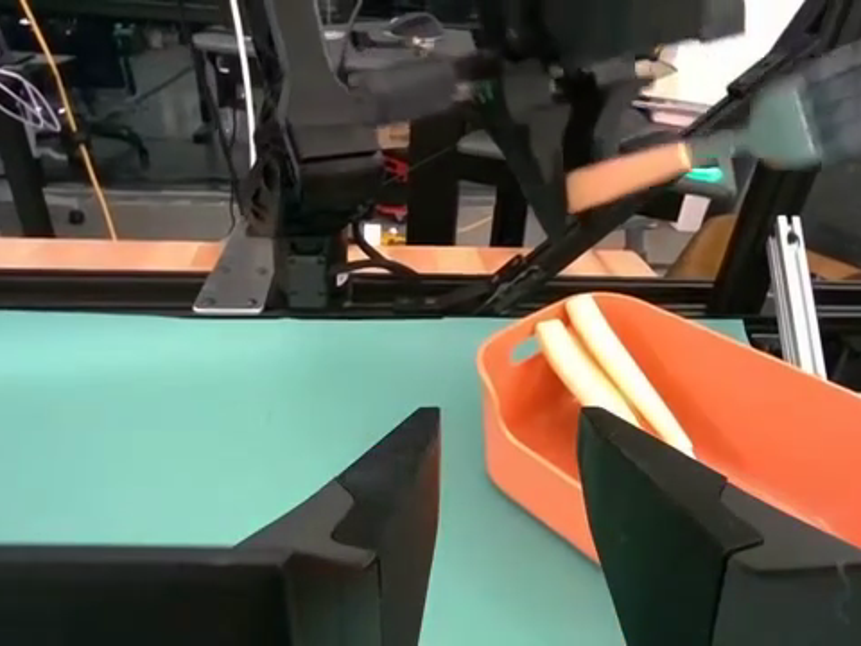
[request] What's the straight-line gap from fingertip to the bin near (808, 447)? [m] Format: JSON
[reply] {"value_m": 0.28}
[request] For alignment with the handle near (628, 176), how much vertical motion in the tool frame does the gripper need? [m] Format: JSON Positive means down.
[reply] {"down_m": -0.03}
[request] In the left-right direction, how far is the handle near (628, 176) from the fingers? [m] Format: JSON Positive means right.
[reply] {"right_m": 0.07}
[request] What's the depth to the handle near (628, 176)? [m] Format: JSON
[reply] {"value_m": 0.27}
